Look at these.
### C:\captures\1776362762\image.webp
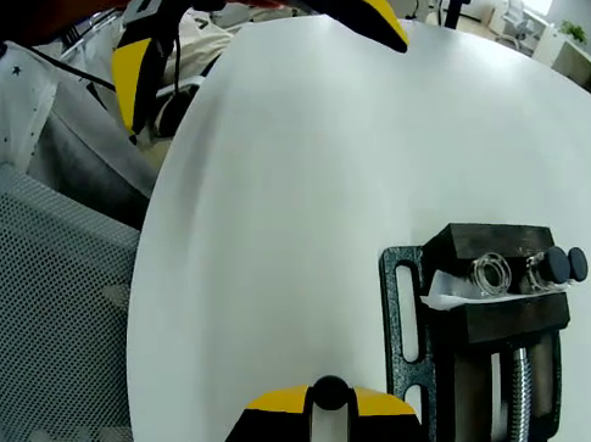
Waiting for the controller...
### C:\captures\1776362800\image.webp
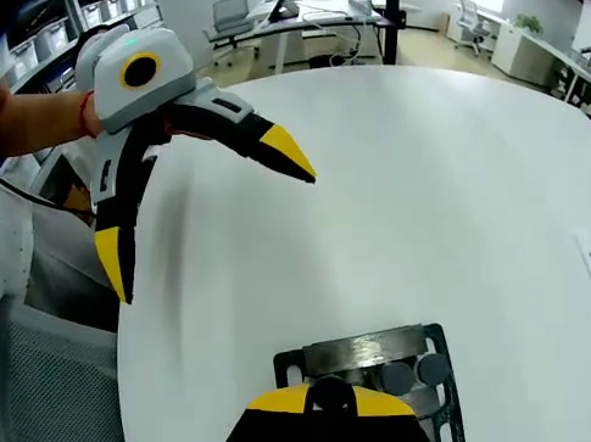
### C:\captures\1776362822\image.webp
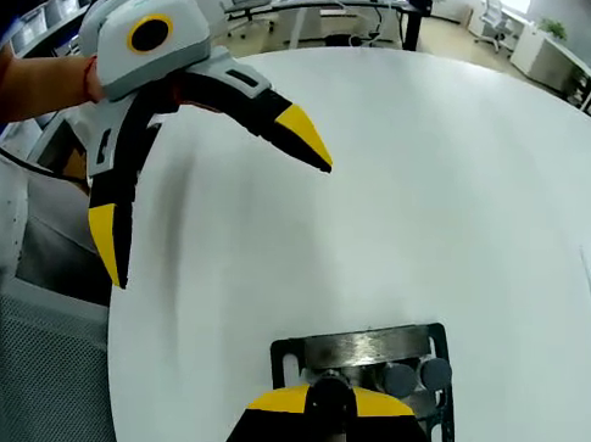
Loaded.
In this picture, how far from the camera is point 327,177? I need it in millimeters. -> 252
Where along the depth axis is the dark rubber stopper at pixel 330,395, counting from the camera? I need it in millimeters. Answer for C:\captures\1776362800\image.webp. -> 90
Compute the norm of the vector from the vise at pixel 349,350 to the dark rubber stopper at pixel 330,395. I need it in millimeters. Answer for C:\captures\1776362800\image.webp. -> 53
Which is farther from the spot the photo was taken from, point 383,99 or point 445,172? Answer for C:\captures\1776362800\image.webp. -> point 383,99
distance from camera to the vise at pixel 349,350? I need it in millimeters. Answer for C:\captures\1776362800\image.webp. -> 140
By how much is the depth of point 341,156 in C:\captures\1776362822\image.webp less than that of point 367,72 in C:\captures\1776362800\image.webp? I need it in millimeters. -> 165
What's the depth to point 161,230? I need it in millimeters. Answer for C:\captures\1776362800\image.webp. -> 284
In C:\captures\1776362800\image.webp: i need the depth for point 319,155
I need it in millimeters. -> 302
